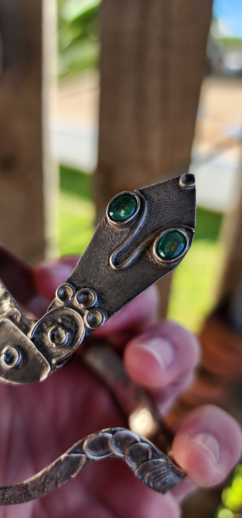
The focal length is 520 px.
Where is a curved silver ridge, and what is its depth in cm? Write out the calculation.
Position in the image: (129, 239)
Edges: (115, 269), (146, 200)
Apparent size = sqrt((146 - 115)^2 + (269 - 200)^2) = 76 px
Physical size ≈ 1.6 cm
Distance = focal length * physical size / apparent size = 520 * 1.6 / 76 = 10.9 cm
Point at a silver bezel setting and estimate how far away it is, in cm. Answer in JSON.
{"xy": [129, 219], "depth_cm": 10.9}
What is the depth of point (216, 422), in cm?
13.8
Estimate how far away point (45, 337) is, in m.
0.11
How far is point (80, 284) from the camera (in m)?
0.11
